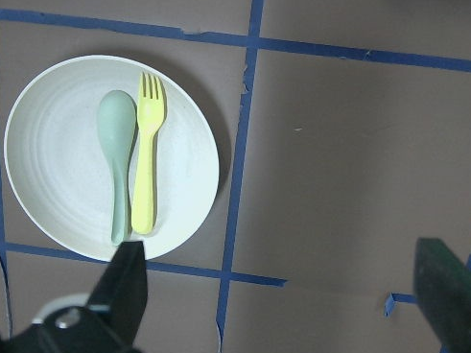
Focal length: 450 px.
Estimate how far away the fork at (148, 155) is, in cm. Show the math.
Physical size ~ 15.1 cm
Opposite edges: (144, 233), (153, 75)
Apparent size = sqrt((153 - 144)**2 + (233 - 75)**2) = 158 px
Depth = focal length * physical size / apparent size = 450 * 15.1 / 158 = 43.0 cm
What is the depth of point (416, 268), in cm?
14.3
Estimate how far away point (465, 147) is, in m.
0.403
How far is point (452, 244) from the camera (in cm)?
43.0
